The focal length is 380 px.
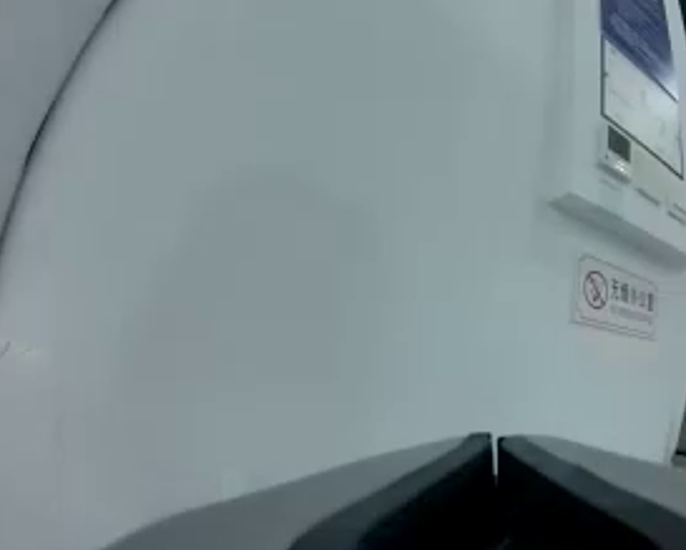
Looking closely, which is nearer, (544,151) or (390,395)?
(390,395)

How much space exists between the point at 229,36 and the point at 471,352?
0.47m

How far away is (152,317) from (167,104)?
0.21 metres

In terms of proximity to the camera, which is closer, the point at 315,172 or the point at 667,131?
the point at 315,172

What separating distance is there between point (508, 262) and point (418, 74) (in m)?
0.29

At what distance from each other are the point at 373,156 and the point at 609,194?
39.2 centimetres

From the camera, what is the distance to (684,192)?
0.57 metres

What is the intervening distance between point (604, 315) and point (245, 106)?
1.973ft

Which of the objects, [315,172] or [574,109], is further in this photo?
[574,109]

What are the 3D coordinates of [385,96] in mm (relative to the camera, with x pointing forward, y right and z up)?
(454, 43, 223)

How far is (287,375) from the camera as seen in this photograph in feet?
1.28

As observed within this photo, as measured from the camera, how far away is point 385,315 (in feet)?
1.40

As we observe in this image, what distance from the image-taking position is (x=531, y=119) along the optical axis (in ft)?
1.72

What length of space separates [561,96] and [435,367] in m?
0.50

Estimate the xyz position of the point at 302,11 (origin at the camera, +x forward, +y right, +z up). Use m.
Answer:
(0.433, -0.071, 0.321)

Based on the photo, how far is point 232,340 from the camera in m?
0.38

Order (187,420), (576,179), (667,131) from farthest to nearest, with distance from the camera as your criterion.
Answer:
(667,131)
(576,179)
(187,420)

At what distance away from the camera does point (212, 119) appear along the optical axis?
39.6 cm

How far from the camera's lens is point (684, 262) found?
0.57 metres

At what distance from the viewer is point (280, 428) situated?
0.38 m

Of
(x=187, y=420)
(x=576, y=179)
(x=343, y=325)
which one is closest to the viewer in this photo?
(x=187, y=420)

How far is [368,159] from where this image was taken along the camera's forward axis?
0.44 meters

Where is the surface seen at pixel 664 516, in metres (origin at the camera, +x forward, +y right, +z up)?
(0.042, 0.049, -0.043)
